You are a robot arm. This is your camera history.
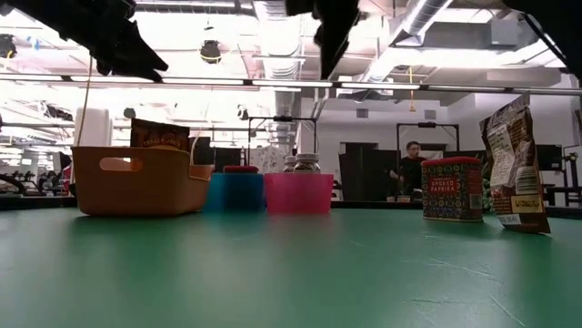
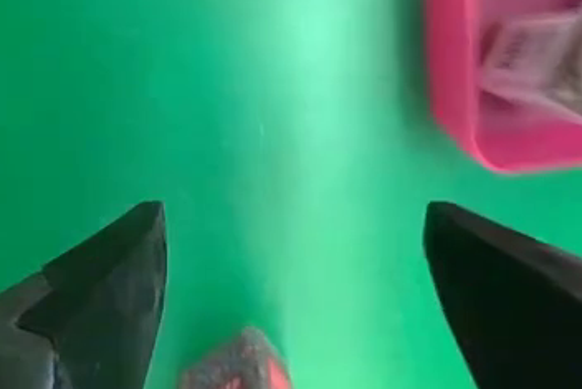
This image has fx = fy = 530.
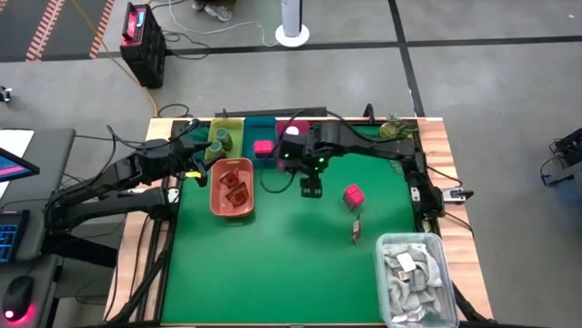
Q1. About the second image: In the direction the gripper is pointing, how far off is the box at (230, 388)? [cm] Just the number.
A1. 13.6

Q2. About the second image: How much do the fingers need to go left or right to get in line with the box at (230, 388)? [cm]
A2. 2.4 to the left

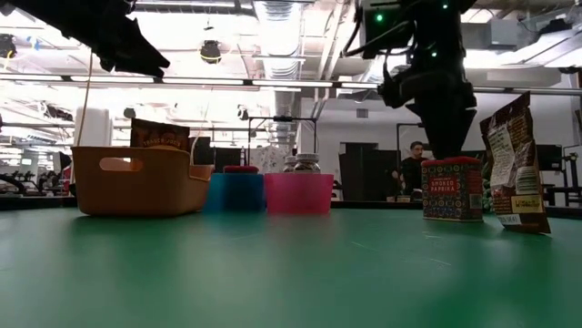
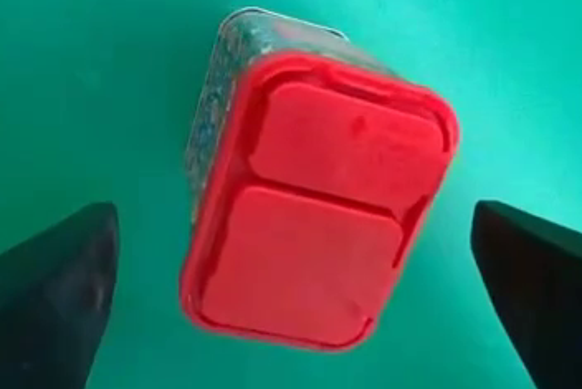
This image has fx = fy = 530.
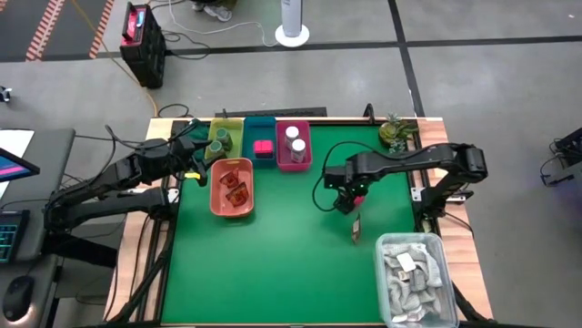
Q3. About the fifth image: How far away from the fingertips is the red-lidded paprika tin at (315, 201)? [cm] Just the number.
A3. 0.7

